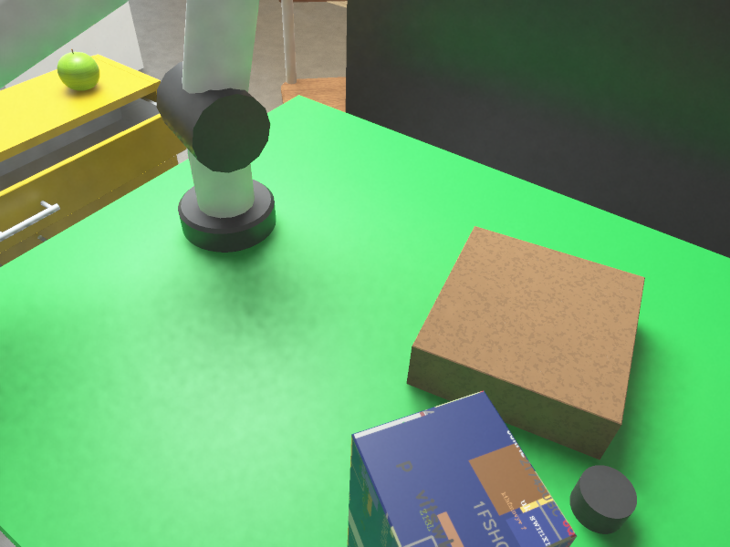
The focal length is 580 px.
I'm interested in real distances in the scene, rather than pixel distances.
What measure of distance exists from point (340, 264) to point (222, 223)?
0.461 feet

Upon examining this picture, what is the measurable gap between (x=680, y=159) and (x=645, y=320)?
0.316 meters

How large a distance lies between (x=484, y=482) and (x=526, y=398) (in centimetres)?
26.2

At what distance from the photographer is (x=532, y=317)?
0.539m

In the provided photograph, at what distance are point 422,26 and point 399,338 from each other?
0.568 metres

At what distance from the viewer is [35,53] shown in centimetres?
48.1

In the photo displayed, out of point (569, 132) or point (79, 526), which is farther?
point (569, 132)

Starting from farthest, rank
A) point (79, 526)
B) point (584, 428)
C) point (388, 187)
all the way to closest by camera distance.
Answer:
point (388, 187) > point (584, 428) > point (79, 526)

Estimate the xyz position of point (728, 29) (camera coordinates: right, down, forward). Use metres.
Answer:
(0.432, -0.290, 0.695)

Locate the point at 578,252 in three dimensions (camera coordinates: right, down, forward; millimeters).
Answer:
(253, -24, 694)

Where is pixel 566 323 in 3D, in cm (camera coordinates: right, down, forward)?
(18.4, 4.6, 53.5)

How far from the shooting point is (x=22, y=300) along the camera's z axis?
23.91 inches

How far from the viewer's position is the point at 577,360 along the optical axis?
50.4 cm

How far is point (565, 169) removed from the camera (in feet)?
3.015

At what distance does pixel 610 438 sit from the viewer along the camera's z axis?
0.475 meters

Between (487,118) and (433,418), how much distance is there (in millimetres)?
773

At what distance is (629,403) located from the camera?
0.542 metres

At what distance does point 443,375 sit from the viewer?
1.695 feet

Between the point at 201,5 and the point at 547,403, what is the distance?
1.500 feet

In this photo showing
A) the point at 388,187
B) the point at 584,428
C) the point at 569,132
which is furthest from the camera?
the point at 569,132

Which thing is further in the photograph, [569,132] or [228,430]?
[569,132]

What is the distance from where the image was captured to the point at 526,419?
0.506m

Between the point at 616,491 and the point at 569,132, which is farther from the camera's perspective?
the point at 569,132
